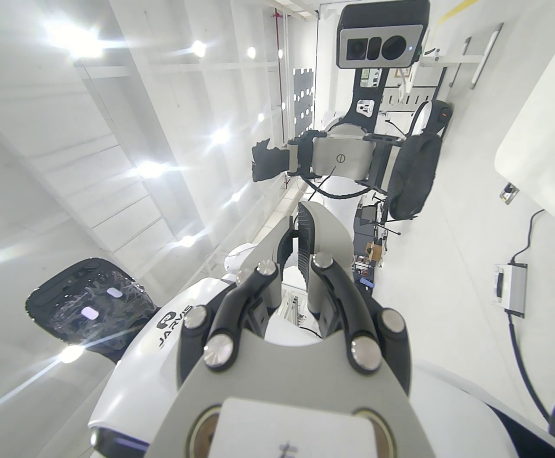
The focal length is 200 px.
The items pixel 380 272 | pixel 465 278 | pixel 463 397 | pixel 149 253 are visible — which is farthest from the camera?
pixel 380 272

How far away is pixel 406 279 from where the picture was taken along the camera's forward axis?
2.811 meters

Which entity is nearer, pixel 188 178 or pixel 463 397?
pixel 463 397

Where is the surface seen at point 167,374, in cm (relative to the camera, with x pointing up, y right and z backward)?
(-22.9, -18.1, -27.6)

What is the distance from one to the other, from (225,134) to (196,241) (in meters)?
2.715

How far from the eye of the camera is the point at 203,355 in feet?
0.205

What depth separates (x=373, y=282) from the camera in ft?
16.283

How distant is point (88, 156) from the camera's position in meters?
2.414

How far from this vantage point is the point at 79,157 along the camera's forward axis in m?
2.347

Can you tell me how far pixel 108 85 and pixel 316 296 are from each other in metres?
4.141

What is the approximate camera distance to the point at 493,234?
133.5cm

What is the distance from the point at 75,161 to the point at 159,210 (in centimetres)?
141.5

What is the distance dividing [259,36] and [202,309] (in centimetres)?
730.7

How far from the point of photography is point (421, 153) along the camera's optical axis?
16.6cm

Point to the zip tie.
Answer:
[322,179]

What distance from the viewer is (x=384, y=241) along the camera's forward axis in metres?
4.512

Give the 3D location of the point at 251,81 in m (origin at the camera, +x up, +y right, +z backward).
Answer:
(3.722, -1.192, -5.388)
